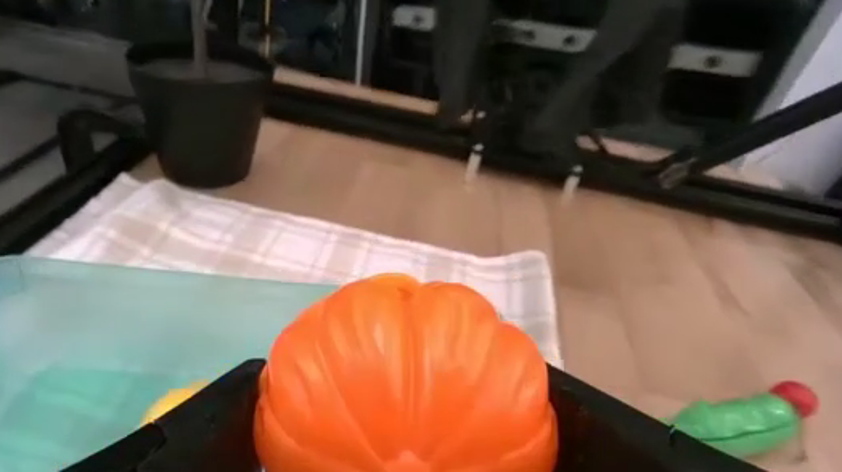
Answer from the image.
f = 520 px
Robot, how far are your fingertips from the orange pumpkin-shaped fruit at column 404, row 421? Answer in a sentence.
From the fingertips, the distance to the orange pumpkin-shaped fruit at column 404, row 421 comes to 3.9 centimetres.

